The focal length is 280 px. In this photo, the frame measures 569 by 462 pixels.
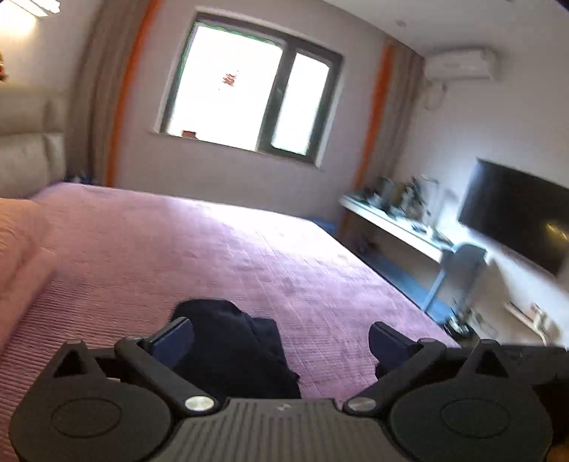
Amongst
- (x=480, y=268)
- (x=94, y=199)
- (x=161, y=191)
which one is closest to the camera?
(x=94, y=199)

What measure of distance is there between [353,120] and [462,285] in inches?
74.97

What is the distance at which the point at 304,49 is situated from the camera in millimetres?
2360

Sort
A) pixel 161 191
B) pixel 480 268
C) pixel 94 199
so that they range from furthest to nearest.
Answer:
pixel 161 191, pixel 480 268, pixel 94 199

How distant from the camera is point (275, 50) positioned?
2314 millimetres

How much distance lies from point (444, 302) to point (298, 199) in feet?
5.566

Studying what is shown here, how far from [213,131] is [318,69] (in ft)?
4.028

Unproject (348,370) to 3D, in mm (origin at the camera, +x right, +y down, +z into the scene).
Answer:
(154, 328, 595)

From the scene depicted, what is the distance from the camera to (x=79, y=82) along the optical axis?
61.99 inches

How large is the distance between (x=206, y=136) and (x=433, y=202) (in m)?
2.187

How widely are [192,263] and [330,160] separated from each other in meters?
2.178

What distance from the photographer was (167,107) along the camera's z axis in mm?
2190

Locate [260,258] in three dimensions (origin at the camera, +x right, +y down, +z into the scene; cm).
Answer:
(-9.8, 11.2, 114.4)

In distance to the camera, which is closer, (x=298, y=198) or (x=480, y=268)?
(x=480, y=268)

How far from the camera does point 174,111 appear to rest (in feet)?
7.335

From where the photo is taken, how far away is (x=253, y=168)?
101.53 inches

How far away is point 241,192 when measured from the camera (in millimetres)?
2607

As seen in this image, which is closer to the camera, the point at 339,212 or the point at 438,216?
the point at 438,216

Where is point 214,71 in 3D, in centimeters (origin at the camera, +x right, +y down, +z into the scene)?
(-64.1, -149.6, 224.3)

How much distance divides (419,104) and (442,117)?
384 millimetres

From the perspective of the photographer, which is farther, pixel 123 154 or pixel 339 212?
pixel 339 212

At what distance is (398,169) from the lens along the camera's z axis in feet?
9.258

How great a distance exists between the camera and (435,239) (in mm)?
1763
